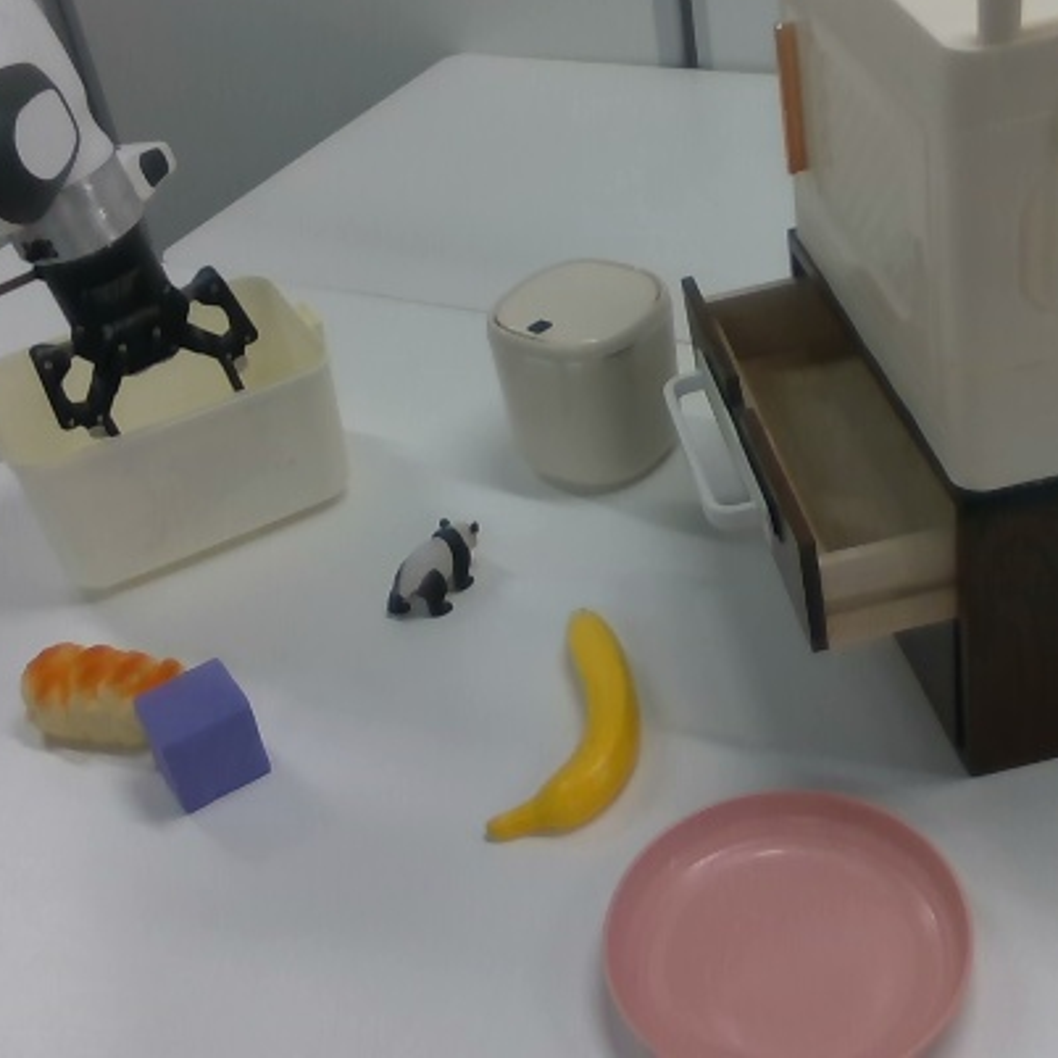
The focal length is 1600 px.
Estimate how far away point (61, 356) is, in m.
1.124
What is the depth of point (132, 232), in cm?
110.3
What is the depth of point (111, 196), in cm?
106.4
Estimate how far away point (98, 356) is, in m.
1.129
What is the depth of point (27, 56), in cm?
99.5
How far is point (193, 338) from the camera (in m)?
1.150
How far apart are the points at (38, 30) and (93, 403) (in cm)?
27.0
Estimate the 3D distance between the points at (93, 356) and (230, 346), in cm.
9.7
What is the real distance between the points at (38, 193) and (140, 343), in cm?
19.6
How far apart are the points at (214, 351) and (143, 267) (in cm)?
9.2
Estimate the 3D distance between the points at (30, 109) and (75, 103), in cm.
8.1
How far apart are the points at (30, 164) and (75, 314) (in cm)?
17.0
